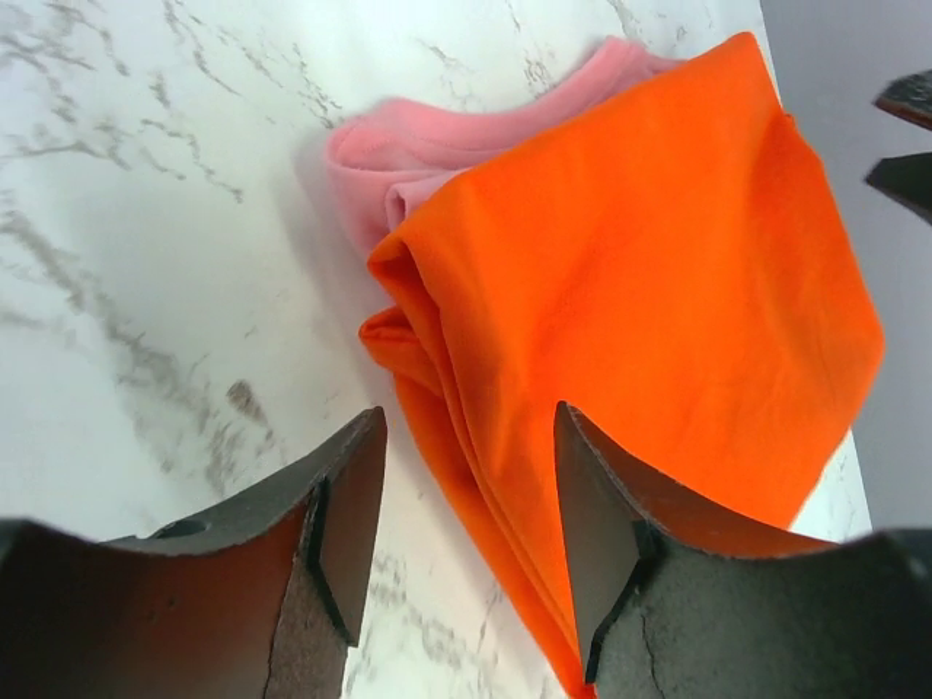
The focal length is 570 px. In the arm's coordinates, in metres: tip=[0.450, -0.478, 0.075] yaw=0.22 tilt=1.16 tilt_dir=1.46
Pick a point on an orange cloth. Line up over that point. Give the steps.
Orange cloth: at (645, 268)
Going straight down, the gripper lands at: (400, 427)
Gap right in the image ≈ 0.085 m
Gap up in the image ≈ 0.059 m
Image right, in the arm's axes = (cos(yaw), sin(yaw)) = (cos(0.22), sin(0.22)) = (0.976, 0.218)
Image up, in the arm's axes = (-sin(yaw), cos(yaw)) = (-0.218, 0.976)
Move = gap right · image right + gap up · image up = 0.085 · (0.976, 0.218) + 0.059 · (-0.218, 0.976) = (0.070, 0.076) m
Target = tip + move = (0.450, -0.478) + (0.070, 0.076) = (0.520, -0.402) m
Distance to move = √(0.070² + 0.076²) = 0.103 m
Lined up before moving (within 0.02 m)? 0.103 ≥ 0.02, so no
